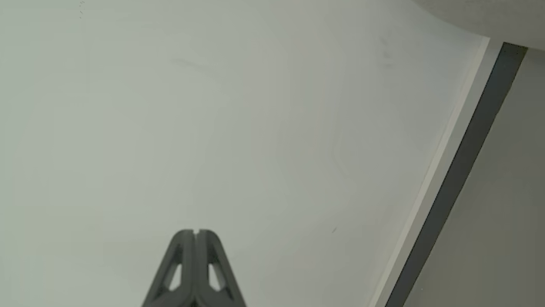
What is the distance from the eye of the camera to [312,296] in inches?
27.85

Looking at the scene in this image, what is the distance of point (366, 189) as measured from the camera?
646 millimetres

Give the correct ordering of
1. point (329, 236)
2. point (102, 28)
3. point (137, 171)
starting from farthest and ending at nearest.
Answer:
point (329, 236)
point (137, 171)
point (102, 28)

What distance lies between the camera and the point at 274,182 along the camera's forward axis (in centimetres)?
60.5

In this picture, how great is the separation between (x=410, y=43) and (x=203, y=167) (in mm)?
331

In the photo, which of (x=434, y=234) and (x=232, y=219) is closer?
(x=232, y=219)

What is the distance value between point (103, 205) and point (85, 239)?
74mm

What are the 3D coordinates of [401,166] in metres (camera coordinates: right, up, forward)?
(0.199, -0.023, 0.644)

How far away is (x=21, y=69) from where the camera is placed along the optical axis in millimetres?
464

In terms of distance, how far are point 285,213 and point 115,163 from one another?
285 millimetres

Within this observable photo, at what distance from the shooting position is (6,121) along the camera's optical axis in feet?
1.571

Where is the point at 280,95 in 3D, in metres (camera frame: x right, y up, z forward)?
(0.008, 0.080, 0.558)

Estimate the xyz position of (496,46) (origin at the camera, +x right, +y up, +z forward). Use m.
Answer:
(0.302, 0.142, 0.597)

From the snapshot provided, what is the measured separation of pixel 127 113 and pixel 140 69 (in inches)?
2.42

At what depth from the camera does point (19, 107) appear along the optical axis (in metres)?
0.478

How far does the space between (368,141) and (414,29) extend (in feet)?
0.518

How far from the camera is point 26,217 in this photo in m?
0.531

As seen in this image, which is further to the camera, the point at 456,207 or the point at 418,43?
the point at 456,207

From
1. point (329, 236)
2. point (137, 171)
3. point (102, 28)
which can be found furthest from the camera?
point (329, 236)

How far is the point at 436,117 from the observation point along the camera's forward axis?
0.626 m

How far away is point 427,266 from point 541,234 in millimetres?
228

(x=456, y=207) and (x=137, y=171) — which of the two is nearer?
(x=137, y=171)

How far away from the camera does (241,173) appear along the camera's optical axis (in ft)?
1.927
